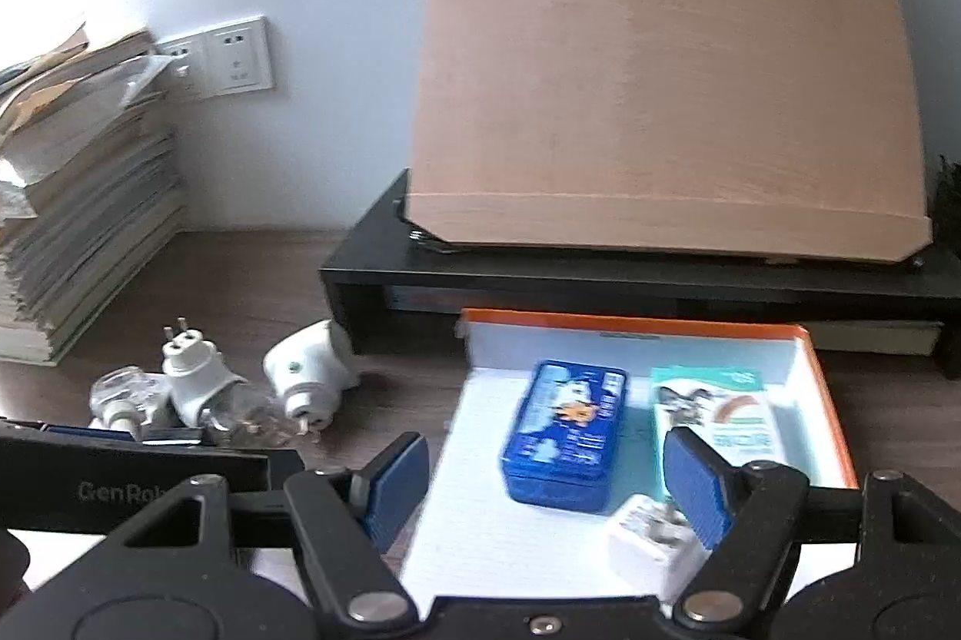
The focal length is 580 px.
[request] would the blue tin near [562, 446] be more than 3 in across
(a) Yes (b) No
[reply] (b)
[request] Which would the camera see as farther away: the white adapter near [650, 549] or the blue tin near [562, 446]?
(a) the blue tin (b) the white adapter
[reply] (a)
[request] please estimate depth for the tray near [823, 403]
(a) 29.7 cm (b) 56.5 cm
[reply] (a)
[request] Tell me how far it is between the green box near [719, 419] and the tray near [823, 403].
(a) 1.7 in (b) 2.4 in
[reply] (b)
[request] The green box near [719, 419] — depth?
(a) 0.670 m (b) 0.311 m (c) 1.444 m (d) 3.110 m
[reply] (b)
